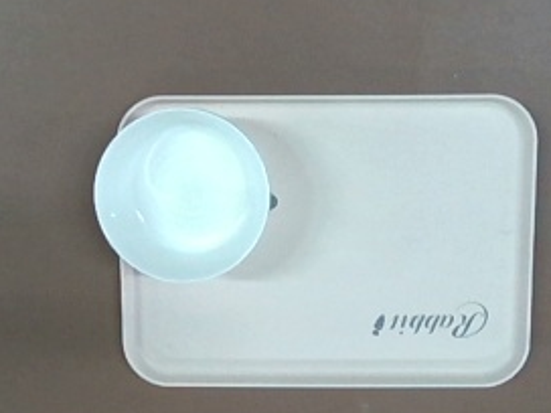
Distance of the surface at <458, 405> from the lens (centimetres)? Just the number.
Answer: 60.9
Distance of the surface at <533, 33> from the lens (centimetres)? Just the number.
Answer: 56.6
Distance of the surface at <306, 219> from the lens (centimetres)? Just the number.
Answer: 58.9
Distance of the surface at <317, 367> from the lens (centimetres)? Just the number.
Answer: 60.5
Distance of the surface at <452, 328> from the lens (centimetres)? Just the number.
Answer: 59.8
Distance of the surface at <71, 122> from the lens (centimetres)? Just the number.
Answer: 58.1
